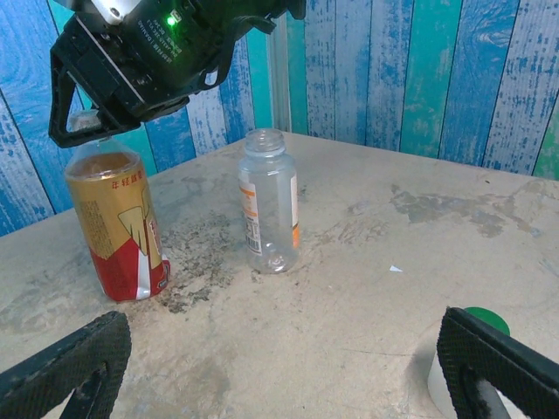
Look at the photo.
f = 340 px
(1) I'd like to know the distance between the small white scrap at column 396, row 269 and the amber bottle at column 116, row 223.
Solution: Estimated: 28.3 cm.
(2) I'd like to know which is nearer the camera: the small white scrap at column 396, row 269 or the amber bottle at column 116, row 223.
Solution: I'd say the amber bottle.
(3) What is the depth value of pixel column 54, row 336?
Solution: Close to 31.1 cm.
(4) How far off is pixel column 526, row 57 from whoever took this picture?
Solution: Close to 53.3 cm.
(5) Not the pixel distance, the real one: how far is pixel column 291, row 304 from pixel column 533, row 230?
Solution: Best guess: 32.1 cm.
(6) If I'm looking through this camera, how far away is pixel column 533, row 230?
Solution: Roughly 41.7 cm from the viewpoint.
